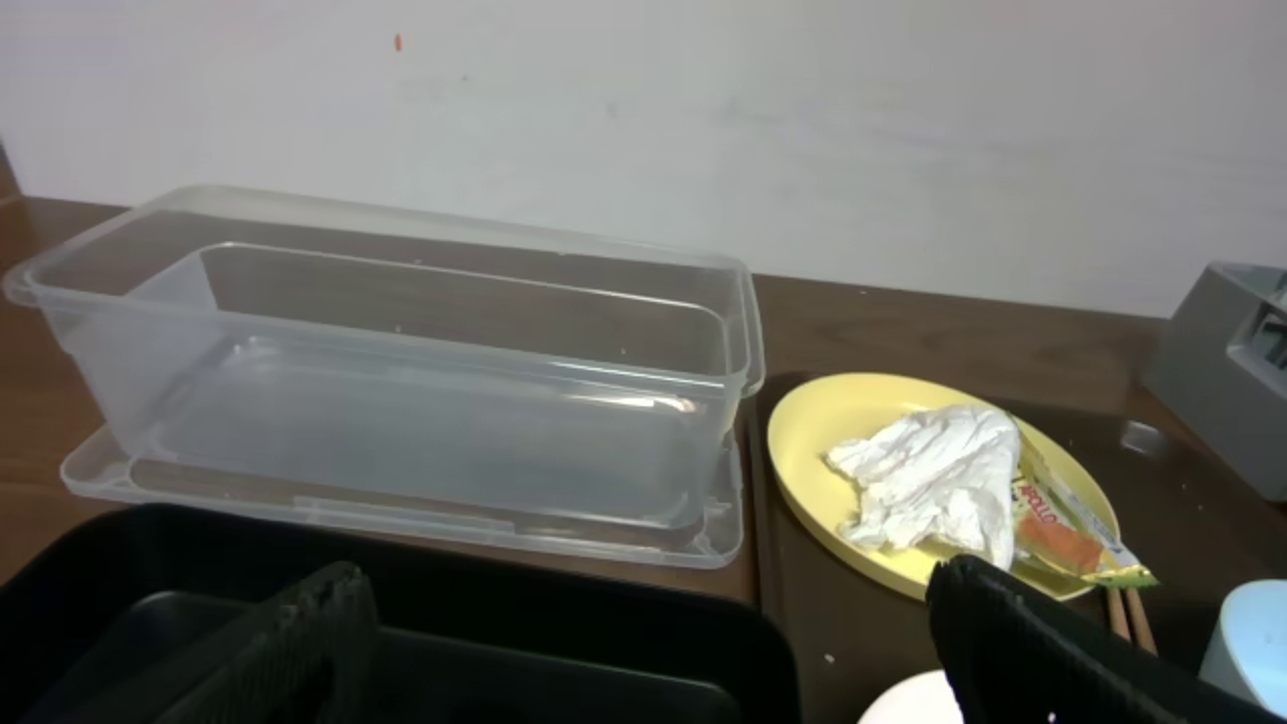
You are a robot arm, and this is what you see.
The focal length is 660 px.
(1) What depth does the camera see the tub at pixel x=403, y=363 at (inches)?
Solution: Approximately 10.6 in.
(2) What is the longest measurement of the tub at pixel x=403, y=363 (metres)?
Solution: About 0.302 m, I think.
